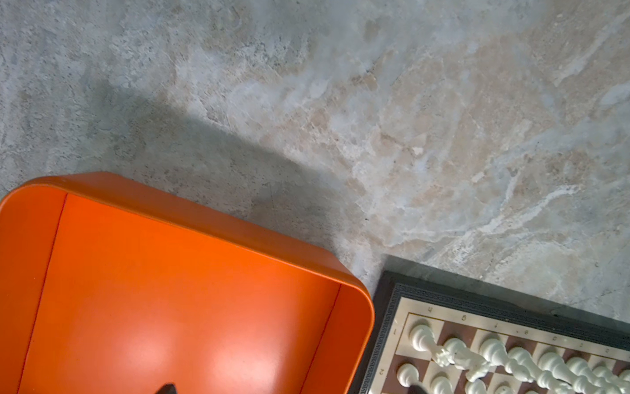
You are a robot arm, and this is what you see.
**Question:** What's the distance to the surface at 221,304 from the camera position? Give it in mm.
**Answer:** The depth is 195 mm.

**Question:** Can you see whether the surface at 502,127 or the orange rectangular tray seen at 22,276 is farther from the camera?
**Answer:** The surface at 502,127 is the farther one.

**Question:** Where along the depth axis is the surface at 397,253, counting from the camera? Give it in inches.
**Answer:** Looks like 9.0 in.

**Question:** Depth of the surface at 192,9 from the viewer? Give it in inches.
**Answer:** I'd estimate 7.0 in.

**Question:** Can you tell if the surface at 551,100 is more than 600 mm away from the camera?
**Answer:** nope

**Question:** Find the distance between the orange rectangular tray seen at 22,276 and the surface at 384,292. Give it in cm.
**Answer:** Roughly 21.8 cm.

